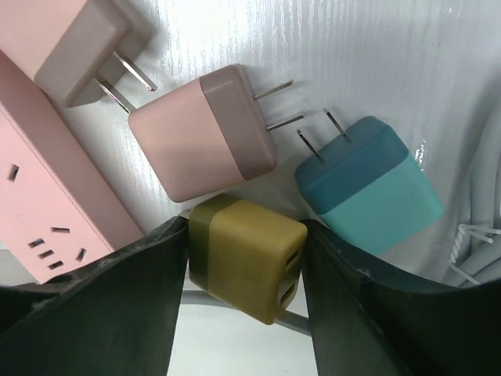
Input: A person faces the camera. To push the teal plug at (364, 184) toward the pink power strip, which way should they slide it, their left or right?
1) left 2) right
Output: 2) right
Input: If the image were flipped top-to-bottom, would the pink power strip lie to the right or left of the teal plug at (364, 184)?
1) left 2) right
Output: 1) left
